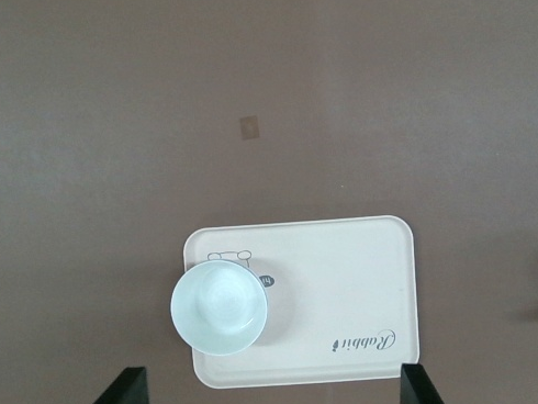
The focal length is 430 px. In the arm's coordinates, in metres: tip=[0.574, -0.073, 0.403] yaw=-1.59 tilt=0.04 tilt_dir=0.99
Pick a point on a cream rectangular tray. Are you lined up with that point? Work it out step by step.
Cream rectangular tray: at (337, 278)
Where the gripper would land: (305, 237)
Gap right in the picture ≈ 0.041 m
Gap up in the picture ≈ -0.056 m
Picture right, in the arm's axes = (cos(yaw), sin(yaw)) = (cos(-1.59), sin(-1.59)) = (-0.019, -1.000)
Picture up, in the arm's axes = (-sin(yaw), cos(yaw)) = (1.000, -0.019)
Move = gap right × picture right + gap up × picture up = 0.041 × (-0.019, -1.000) + (-0.056) × (1.000, -0.019) = (-0.057, -0.040) m
Goal = tip + move = (0.574, -0.073) + (-0.057, -0.040) = (0.517, -0.113) m
Length of the move = √((-0.057)² + (-0.040)²) = 0.070 m
Lined up (within 0.02 m)? 0.070 ≥ 0.02, so no
